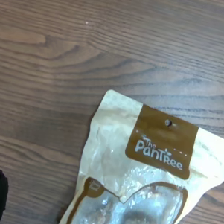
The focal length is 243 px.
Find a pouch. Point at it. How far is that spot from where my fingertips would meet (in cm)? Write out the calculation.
Where the fingertips would meet: at (129, 183), depth ~ 9.5 cm
Pouch: at (149, 161), depth ~ 24.6 cm
Ahead = object depth - fingertip depth = 24.6 - 9.5 = 15.1 cm
Right of the fingertips ~ 1.9 cm
Down from the fingertips ~ 3.0 cm
Distance = sqrt(ahead**2 + right**2 + down**2) = sqrt(15.1**2 + 1.9**2 + 3.0**2) = 15.5 cm
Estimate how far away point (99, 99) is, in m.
0.280
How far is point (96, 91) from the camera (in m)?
0.281
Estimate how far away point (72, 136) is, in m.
0.276
